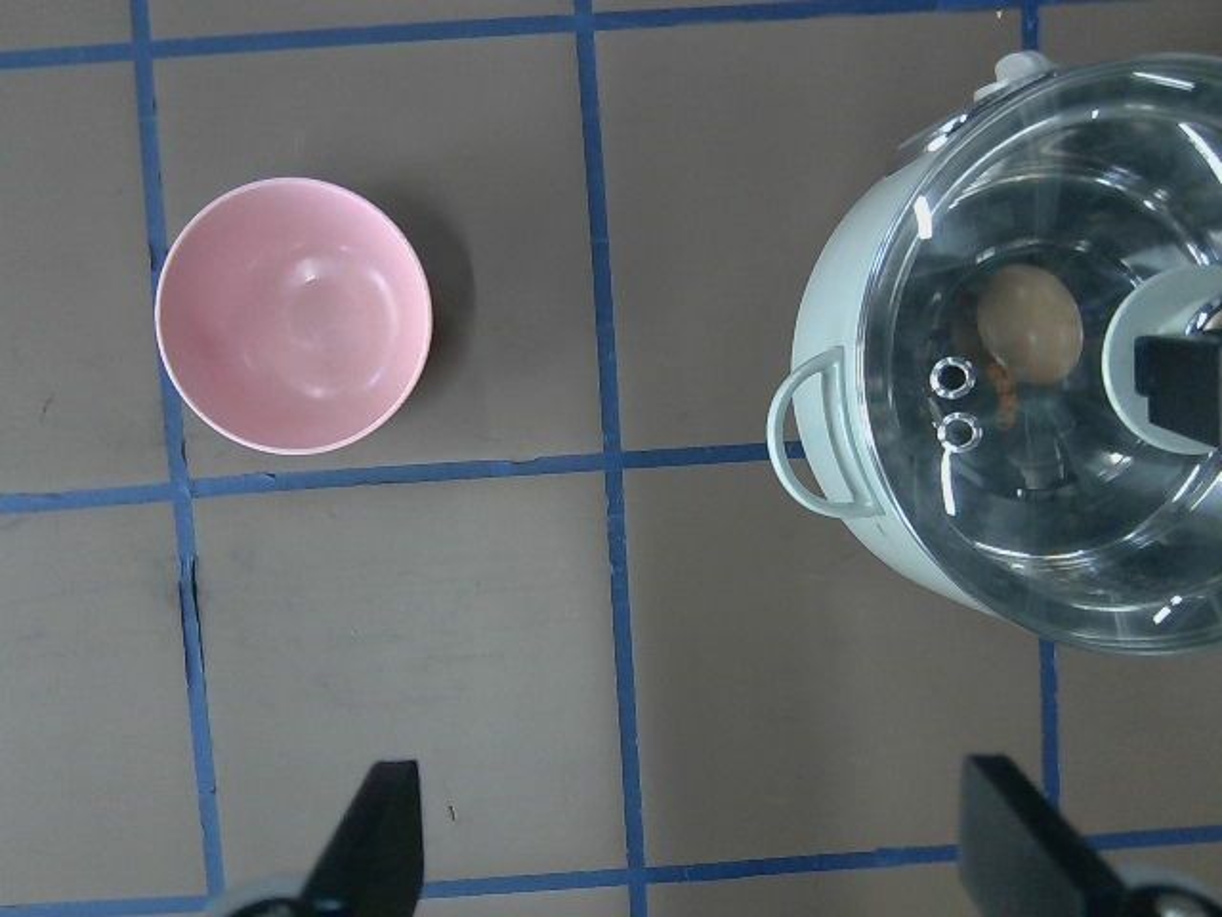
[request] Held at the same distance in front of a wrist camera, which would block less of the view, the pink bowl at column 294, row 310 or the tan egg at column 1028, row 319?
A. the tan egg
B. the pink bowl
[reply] A. the tan egg
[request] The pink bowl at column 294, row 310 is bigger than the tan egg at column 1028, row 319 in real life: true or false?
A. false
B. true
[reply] B. true
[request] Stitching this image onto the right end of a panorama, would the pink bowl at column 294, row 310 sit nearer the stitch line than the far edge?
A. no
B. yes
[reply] B. yes
